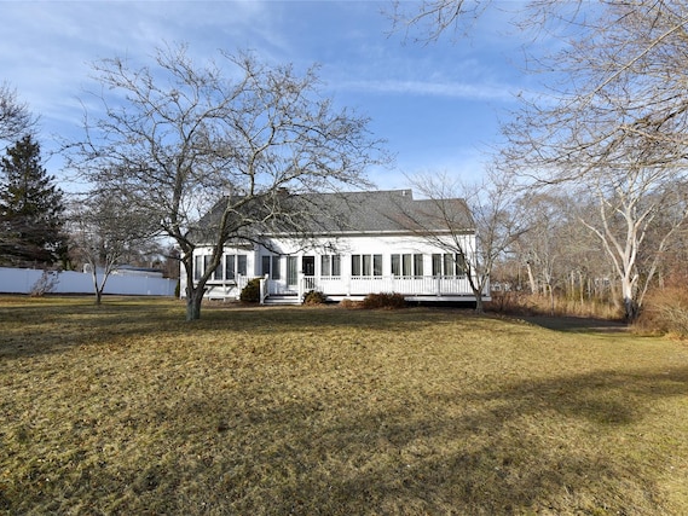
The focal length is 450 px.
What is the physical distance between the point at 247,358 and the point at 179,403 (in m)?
2.31

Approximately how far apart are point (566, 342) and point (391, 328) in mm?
4837

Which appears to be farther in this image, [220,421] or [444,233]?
[444,233]

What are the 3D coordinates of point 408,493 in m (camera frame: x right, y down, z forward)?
(0.53, 1.97, 3.79)

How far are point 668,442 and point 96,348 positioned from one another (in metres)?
8.26

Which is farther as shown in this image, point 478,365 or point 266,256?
point 266,256

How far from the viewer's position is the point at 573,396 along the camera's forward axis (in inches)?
283

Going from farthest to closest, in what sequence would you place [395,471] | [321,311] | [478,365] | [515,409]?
[321,311] → [478,365] → [515,409] → [395,471]

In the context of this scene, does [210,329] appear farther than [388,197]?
No

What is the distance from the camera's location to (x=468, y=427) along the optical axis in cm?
546

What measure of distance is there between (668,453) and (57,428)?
649 cm

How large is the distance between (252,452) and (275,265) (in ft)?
63.3

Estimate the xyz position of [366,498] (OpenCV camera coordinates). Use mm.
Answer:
(184, 1949, 3677)

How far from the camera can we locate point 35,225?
643 inches

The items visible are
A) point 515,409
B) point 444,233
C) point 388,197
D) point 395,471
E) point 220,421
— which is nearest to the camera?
point 395,471

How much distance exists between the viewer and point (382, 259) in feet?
74.6

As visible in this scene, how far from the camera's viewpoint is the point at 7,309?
1178 centimetres

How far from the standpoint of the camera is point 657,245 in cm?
2555

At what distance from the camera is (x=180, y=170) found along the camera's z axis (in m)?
9.74

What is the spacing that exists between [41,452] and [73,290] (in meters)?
33.8

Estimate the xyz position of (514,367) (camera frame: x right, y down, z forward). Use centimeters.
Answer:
(328, 212, 883)

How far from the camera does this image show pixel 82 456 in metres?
3.92

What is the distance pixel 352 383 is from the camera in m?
6.88
